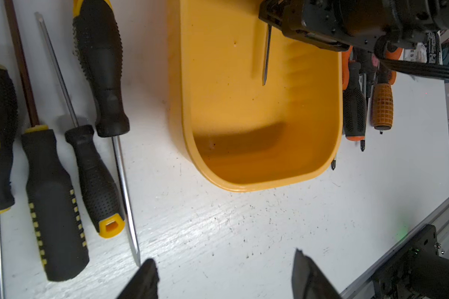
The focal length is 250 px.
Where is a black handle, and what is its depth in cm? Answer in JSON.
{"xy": [100, 192], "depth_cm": 17.5}
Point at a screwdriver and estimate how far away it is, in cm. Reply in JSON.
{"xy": [50, 190], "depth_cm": 15.6}
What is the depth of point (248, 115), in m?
0.262
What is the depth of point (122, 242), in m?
0.201
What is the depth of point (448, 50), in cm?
58.3
